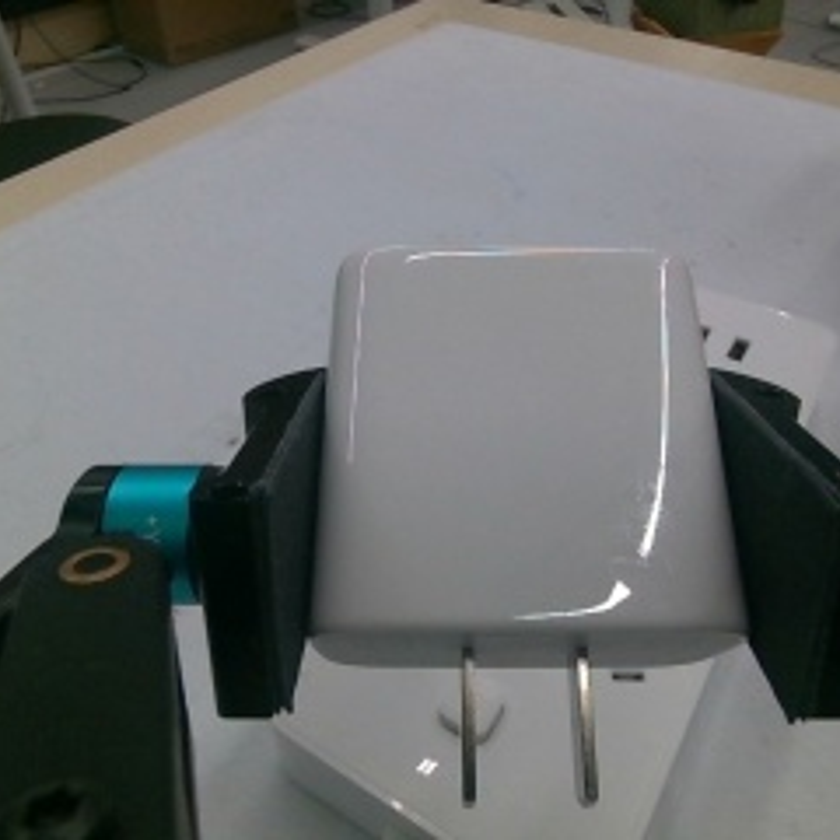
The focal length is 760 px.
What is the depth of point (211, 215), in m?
0.393
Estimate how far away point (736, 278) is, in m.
0.348
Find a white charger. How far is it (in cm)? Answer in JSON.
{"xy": [523, 540], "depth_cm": 7.5}
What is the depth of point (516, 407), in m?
0.082
